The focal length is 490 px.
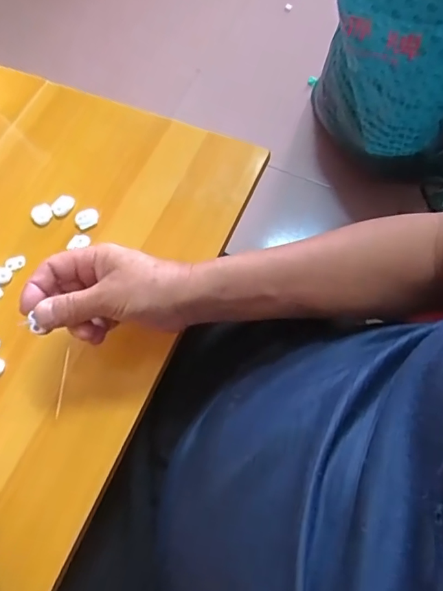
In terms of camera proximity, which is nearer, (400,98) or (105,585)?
(105,585)

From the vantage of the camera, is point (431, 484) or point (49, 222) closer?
point (431, 484)

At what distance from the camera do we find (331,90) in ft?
2.946

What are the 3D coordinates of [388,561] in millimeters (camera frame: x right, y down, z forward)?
(79, 123, 245)

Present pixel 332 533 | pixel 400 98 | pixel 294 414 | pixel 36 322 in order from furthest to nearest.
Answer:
pixel 400 98, pixel 36 322, pixel 294 414, pixel 332 533

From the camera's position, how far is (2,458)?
1.496 feet

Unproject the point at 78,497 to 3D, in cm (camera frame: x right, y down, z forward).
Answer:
(-11.6, 16.3, 44.3)

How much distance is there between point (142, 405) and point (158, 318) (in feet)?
0.320

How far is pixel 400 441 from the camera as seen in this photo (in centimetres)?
26.6

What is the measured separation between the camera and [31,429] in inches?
18.11

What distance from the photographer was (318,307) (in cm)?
41.5

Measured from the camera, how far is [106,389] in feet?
1.514

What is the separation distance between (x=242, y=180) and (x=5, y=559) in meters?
0.395

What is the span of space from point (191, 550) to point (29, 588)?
0.484ft

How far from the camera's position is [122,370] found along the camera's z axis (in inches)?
18.20

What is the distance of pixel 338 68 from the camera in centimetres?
83.0

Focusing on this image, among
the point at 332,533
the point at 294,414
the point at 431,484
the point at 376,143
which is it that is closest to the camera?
the point at 431,484

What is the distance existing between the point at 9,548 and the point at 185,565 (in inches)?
6.26

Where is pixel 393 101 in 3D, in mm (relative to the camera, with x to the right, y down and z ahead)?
(263, -297, 699)

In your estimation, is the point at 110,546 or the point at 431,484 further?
the point at 110,546

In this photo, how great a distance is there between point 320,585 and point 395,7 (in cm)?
60.3

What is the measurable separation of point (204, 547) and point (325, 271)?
0.700ft

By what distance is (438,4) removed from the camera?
52.2 centimetres
